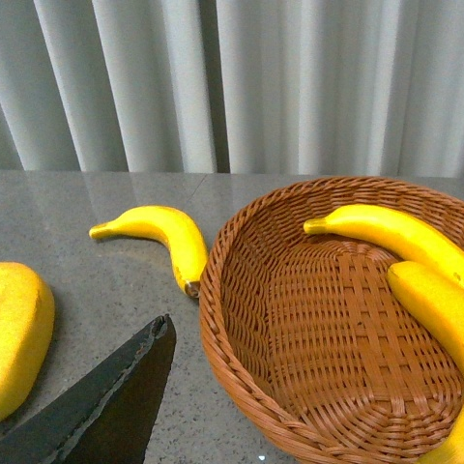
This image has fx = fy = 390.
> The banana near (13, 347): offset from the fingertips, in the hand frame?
Left by 19.5 centimetres, down by 12.5 centimetres, forward by 11.0 centimetres
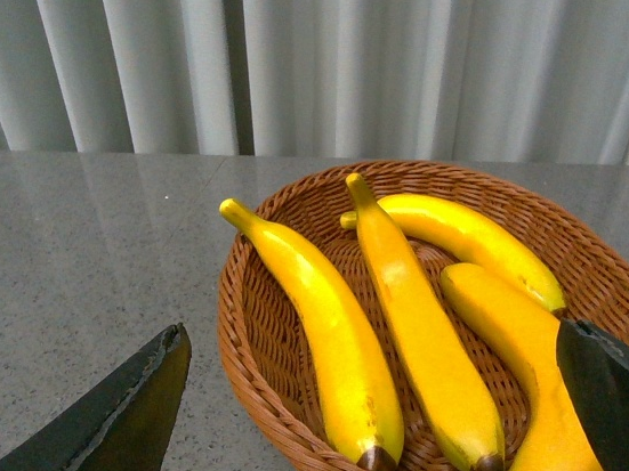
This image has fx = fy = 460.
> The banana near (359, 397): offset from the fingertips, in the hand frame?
Right by 0.9 centimetres, down by 11.0 centimetres, forward by 7.4 centimetres
